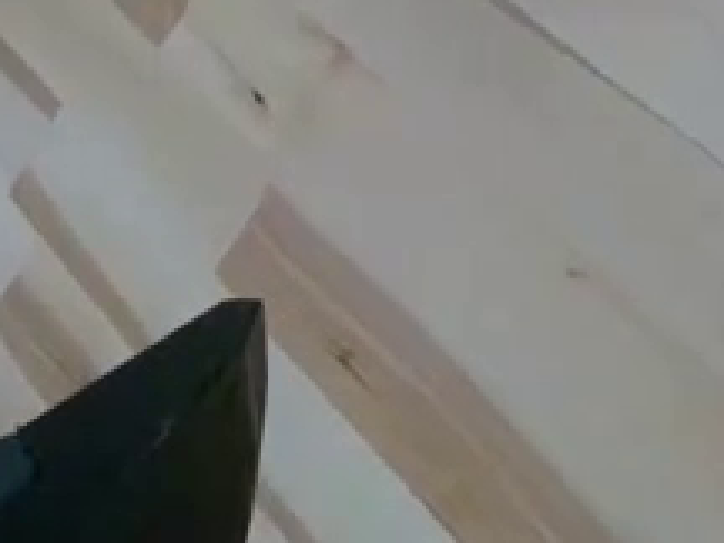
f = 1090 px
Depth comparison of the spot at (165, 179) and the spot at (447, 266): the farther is the spot at (165, 179).
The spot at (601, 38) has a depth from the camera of 31.1 centimetres.
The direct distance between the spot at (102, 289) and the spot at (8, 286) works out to 5.2 centimetres.
